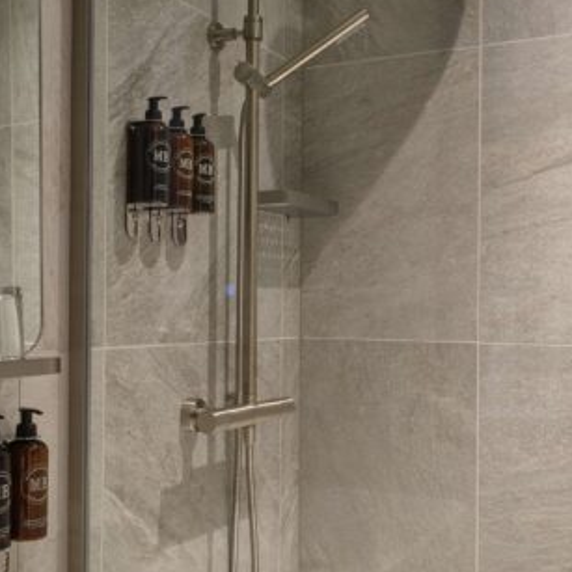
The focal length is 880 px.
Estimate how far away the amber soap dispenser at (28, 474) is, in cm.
124.1
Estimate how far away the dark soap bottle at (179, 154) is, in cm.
146.5
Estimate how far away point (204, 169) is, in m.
1.489
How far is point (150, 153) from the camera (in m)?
1.434
